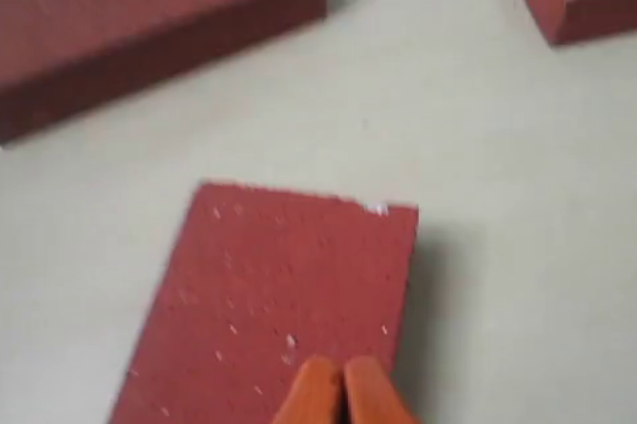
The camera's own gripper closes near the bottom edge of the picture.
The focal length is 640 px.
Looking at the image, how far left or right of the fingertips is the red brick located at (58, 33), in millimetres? The lateral move that lines the hand up with the red brick located at (58, 33) is 169 millimetres left.
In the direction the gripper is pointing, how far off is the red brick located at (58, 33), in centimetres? The forward offset of the red brick located at (58, 33) from the gripper's fingertips along the tool axis is 31.1 centimetres.
